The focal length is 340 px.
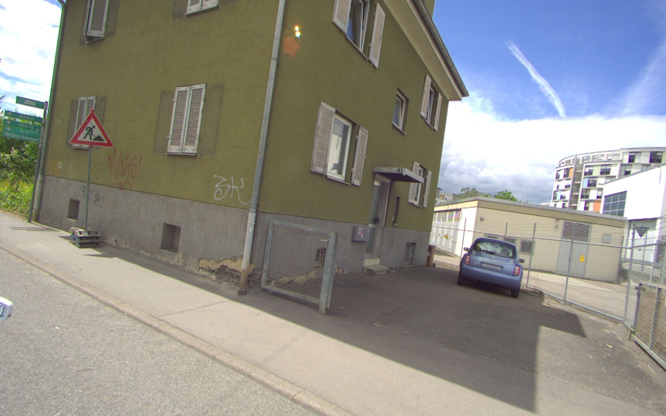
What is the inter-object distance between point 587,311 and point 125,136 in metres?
13.1

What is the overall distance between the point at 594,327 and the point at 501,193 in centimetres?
6823

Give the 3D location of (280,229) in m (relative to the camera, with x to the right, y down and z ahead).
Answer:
(-0.93, 0.20, 5.90)

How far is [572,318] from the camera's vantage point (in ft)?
26.6

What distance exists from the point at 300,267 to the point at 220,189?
201 centimetres

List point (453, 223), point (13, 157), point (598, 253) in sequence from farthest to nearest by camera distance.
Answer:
point (453, 223) → point (598, 253) → point (13, 157)

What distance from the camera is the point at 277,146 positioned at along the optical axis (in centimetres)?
560

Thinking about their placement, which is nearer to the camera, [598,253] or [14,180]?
[14,180]

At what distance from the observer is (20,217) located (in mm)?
10929

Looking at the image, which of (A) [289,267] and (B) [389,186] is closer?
(A) [289,267]

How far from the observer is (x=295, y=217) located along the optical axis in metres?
6.26

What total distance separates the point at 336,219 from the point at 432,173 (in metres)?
6.71

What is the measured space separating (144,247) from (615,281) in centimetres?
2639

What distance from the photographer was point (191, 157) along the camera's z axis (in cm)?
663

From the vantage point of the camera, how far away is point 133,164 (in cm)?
774

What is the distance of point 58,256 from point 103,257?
729 millimetres

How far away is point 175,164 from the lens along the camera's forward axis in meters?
6.88

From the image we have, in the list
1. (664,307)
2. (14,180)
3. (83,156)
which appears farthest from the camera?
(14,180)

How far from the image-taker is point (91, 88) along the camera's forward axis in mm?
9055

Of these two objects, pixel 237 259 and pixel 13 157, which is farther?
pixel 13 157

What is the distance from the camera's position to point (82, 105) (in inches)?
362

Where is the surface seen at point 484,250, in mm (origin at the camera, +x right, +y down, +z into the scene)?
(4389, 935, 10028)

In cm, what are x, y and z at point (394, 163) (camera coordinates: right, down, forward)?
(171, -147, 974)
